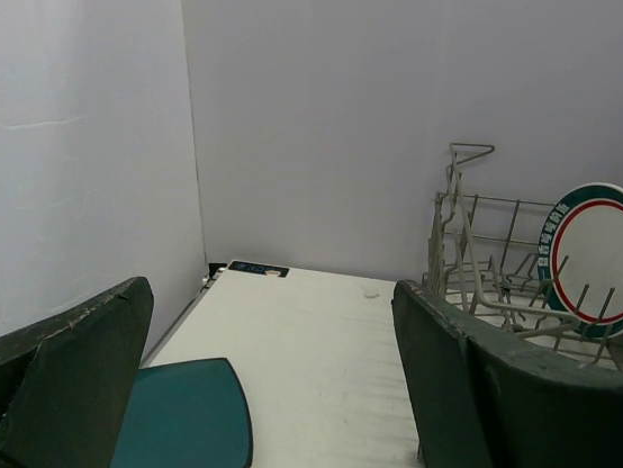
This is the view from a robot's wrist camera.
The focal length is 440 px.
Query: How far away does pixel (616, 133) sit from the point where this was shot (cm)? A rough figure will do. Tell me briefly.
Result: Pixel (616, 133) appears at a camera distance of 63 cm.
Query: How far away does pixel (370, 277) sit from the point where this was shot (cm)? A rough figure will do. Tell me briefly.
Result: Pixel (370, 277) appears at a camera distance of 80 cm.
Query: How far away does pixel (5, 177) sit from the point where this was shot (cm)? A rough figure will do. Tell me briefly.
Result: Pixel (5, 177) appears at a camera distance of 37 cm.
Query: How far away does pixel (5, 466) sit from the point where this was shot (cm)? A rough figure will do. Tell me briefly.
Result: Pixel (5, 466) appears at a camera distance of 7 cm.
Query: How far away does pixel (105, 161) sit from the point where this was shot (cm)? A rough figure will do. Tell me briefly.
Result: Pixel (105, 161) appears at a camera distance of 51 cm.
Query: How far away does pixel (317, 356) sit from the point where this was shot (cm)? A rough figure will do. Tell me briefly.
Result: Pixel (317, 356) appears at a camera distance of 60 cm.
